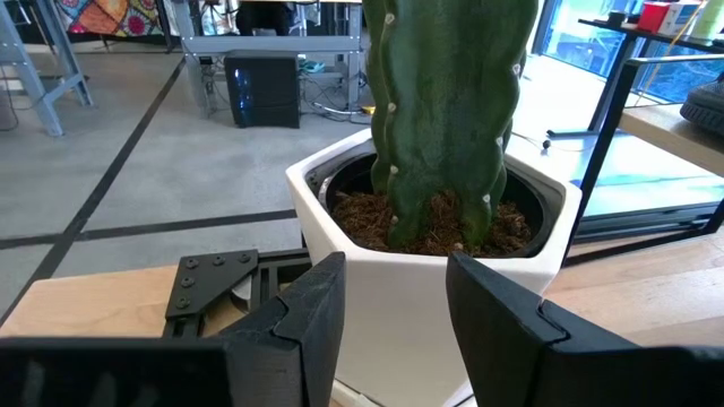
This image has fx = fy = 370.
<question>the move, not forward, that aims the claw at the green cactus @ (448, 43), in inches?</question>
<answer>right 0.8 inches, then up 2.6 inches</answer>
<question>The green cactus @ (448, 43): still ahead of the fingertips after they advance 0.7 inches in the direction they face? Yes or no?</question>
<answer>yes</answer>
